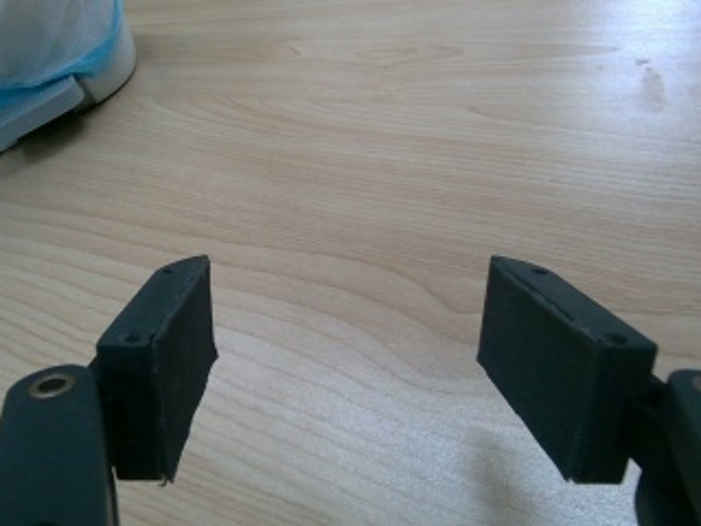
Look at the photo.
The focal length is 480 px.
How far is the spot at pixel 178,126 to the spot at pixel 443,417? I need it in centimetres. 22.1 cm
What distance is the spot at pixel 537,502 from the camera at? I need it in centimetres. 12.5 cm
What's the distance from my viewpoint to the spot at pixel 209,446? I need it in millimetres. 148 mm
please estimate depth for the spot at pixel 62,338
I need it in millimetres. 186 mm
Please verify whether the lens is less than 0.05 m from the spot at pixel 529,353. No
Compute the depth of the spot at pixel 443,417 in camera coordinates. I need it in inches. 5.6 in
